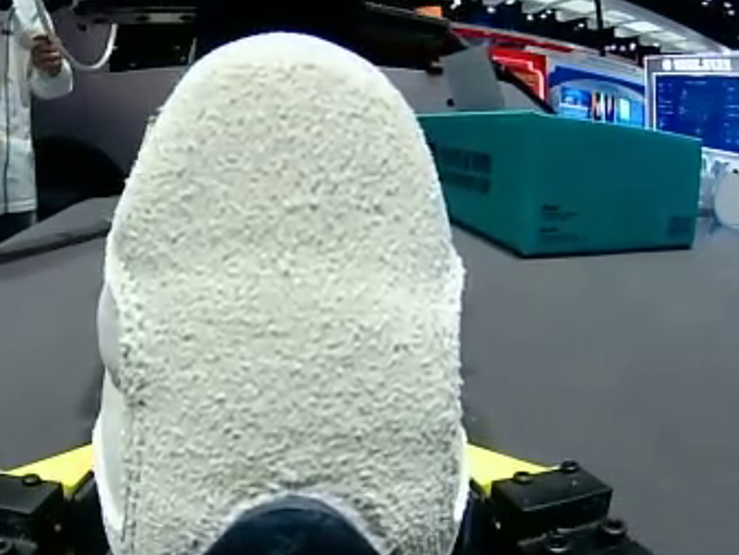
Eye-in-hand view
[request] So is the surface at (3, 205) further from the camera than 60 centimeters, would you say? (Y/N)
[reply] Y
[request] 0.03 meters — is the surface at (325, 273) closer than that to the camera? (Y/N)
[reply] N
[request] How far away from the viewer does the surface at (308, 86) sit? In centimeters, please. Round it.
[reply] Roughly 7 centimeters from the viewpoint.
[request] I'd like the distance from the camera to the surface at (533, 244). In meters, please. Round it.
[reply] Around 0.44 meters.
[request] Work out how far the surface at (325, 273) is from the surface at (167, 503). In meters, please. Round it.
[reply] roughly 0.04 meters
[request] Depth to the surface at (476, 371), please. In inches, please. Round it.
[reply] Roughly 9 inches.
